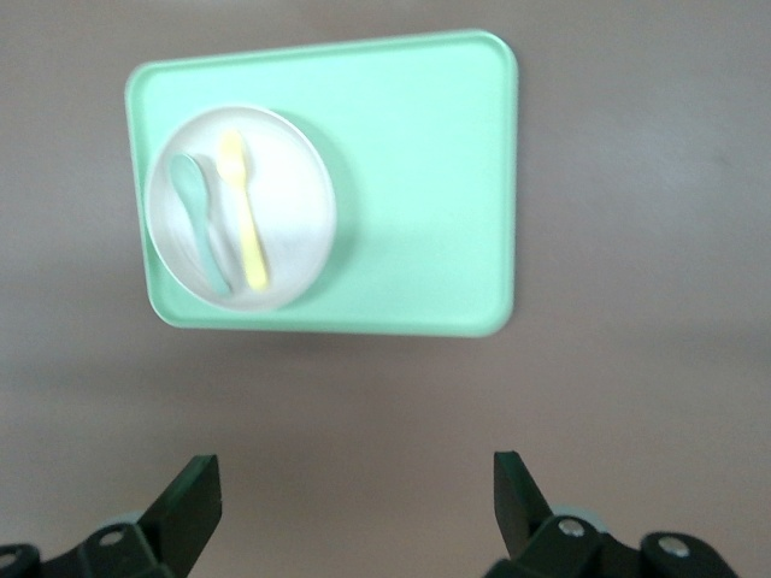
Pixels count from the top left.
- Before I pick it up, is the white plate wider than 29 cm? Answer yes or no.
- No
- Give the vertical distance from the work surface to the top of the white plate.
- 3.0 cm
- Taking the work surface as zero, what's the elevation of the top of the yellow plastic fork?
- 1.5 cm
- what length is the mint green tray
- 37.6 cm
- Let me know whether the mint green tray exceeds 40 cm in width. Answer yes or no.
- No
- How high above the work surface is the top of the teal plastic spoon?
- 3.0 cm
